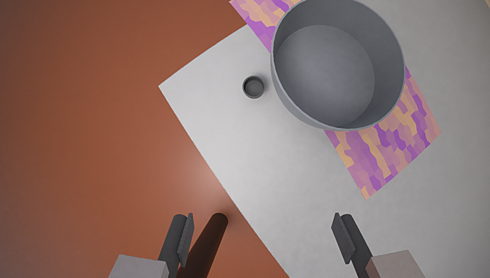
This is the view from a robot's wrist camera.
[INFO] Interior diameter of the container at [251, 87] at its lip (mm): 31
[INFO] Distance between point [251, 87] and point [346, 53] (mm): 176
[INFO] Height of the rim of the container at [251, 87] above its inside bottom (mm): 17
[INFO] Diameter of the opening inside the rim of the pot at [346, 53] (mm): 189
